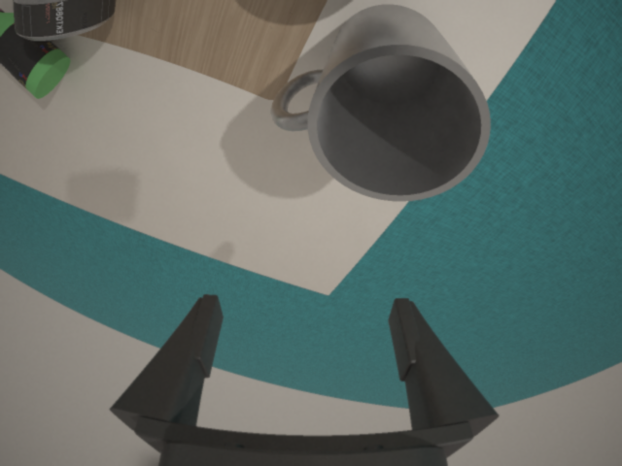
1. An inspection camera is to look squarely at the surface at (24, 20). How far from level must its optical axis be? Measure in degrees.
89
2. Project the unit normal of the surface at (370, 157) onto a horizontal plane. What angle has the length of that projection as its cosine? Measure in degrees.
0
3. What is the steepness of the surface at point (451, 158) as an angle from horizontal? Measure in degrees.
90
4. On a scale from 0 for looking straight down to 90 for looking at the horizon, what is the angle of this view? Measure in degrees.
51
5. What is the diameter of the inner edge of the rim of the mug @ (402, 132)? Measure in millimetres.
77
